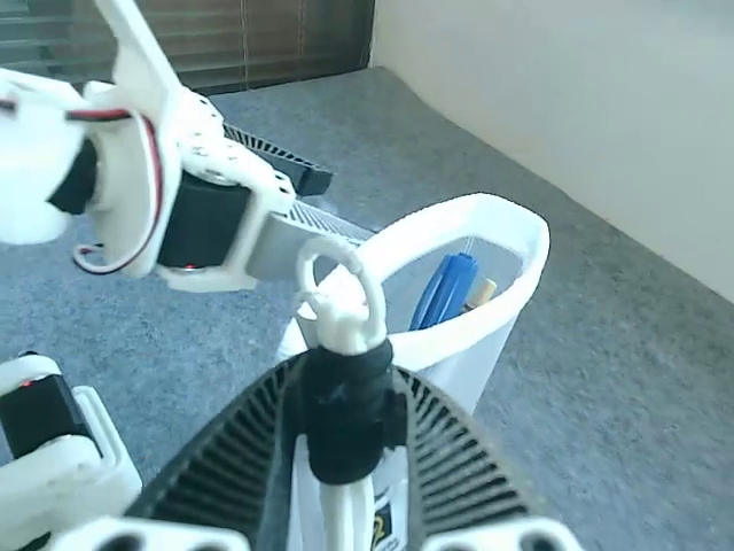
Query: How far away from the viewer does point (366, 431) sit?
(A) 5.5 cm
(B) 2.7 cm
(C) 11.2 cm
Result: C
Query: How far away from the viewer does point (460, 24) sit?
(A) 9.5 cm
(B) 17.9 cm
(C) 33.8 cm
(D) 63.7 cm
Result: D
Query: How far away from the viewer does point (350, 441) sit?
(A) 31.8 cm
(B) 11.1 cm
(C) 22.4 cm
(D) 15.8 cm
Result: B
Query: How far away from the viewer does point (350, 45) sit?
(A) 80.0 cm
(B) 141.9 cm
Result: A
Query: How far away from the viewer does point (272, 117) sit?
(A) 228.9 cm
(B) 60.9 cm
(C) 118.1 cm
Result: B
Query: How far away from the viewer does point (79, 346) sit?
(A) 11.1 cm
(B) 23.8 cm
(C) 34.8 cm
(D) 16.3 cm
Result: C
